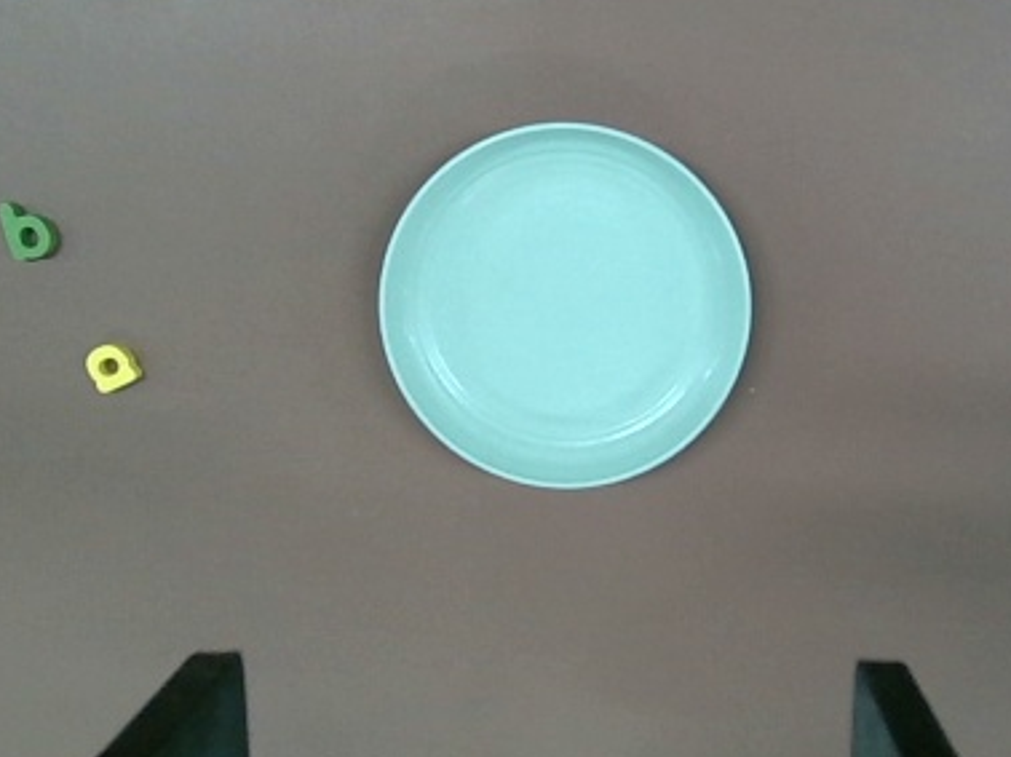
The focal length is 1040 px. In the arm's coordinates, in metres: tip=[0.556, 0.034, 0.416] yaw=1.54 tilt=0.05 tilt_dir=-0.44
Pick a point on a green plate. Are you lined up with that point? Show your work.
Green plate: pixel (563, 306)
Where the gripper would land: (614, 296)
Gap right in the picture ~ -0.029 m
Gap up in the picture ~ -0.005 m
Picture right, in the arm's axes = (cos(yaw), sin(yaw)) = (cos(1.54), sin(1.54)) = (0.031, 1.000)
Picture up, in the arm's axes = (-sin(yaw), cos(yaw)) = (-1.000, 0.031)
Move = gap right * picture right + gap up * picture up = -0.029 * (0.031, 1.000) + (-0.005) * (-1.000, 0.031) = (0.004, -0.029) m
Goal = tip + move = (0.556, 0.034) + (0.004, -0.029) = (0.560, 0.005) m
Length of the move = sqrt(0.004**2 + (-0.029)**2) = 0.029 m
Lined up (within 0.02 m)? 0.029 >= 0.02, so no
